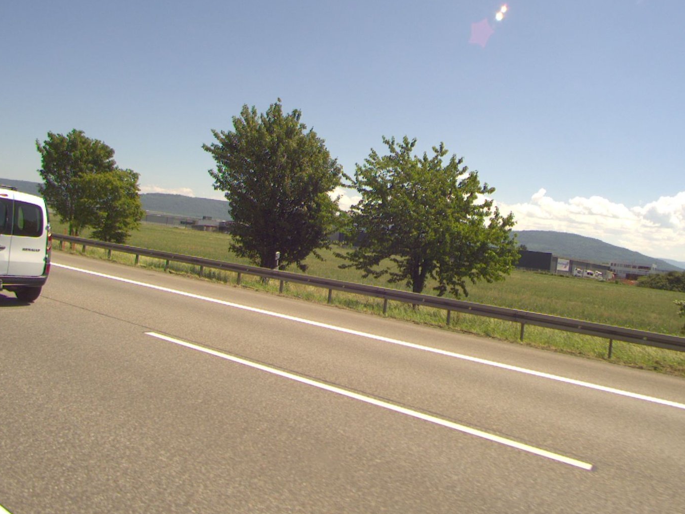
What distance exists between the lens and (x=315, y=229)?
2397cm

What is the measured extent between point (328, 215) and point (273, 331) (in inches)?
455

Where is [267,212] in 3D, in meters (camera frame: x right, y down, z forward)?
(-3.39, -1.96, 22.72)

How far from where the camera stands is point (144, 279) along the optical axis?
15738 mm

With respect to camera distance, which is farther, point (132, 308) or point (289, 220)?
point (289, 220)

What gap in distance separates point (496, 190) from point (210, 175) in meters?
14.0

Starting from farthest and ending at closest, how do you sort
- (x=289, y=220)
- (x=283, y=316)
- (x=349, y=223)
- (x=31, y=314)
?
1. (x=289, y=220)
2. (x=349, y=223)
3. (x=283, y=316)
4. (x=31, y=314)

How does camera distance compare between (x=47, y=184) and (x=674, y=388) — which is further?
(x=47, y=184)

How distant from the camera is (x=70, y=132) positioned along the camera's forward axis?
34.6m

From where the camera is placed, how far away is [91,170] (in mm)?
35104

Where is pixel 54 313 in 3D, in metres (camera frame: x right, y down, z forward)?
(-4.62, 0.88, 8.22)

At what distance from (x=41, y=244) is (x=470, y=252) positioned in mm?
15402

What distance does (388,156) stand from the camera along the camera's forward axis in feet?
64.5

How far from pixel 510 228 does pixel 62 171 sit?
2966 centimetres

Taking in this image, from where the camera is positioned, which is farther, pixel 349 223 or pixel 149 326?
pixel 349 223

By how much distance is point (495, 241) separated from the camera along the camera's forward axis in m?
18.4

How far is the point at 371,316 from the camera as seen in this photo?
1362 centimetres

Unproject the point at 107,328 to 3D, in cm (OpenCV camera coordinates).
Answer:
(-349, 102, 758)

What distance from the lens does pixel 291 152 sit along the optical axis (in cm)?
2224

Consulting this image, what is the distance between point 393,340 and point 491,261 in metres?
10.4

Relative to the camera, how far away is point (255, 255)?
22.9 meters

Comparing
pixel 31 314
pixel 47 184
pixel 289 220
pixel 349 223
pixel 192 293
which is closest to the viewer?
pixel 31 314

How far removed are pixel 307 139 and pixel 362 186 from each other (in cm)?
447
